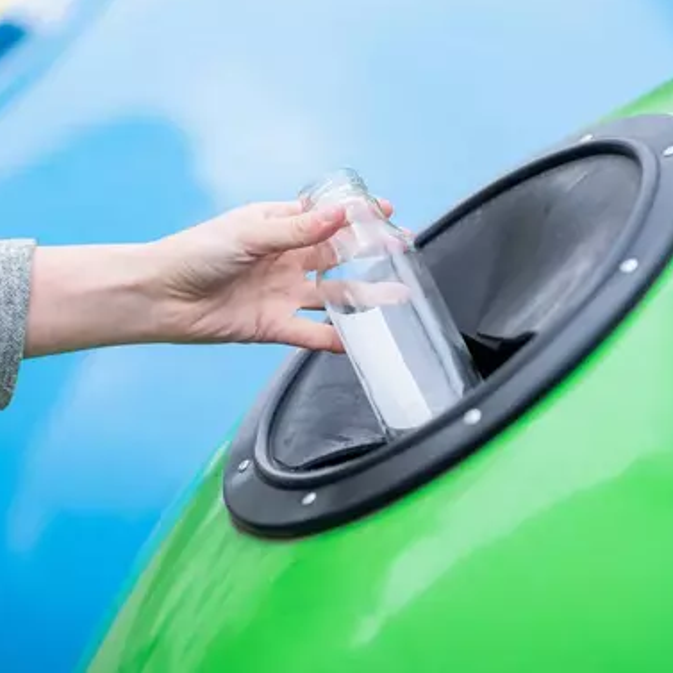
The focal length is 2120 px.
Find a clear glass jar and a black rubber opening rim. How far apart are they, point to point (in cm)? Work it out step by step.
Clear glass jar: pixel (386, 309), depth ~ 115.7 cm
Black rubber opening rim: pixel (516, 379), depth ~ 105.6 cm
Gap across the image ~ 7.1 cm
Depth gap = 115.7 - 105.6 = 10.1 cm
Distance = sqrt(gap across the image**2 + depth gap**2) = sqrt(7.1**2 + 10.1**2) = 12.3 cm
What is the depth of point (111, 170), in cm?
158.9
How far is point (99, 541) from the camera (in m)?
1.422
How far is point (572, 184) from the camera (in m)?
1.201
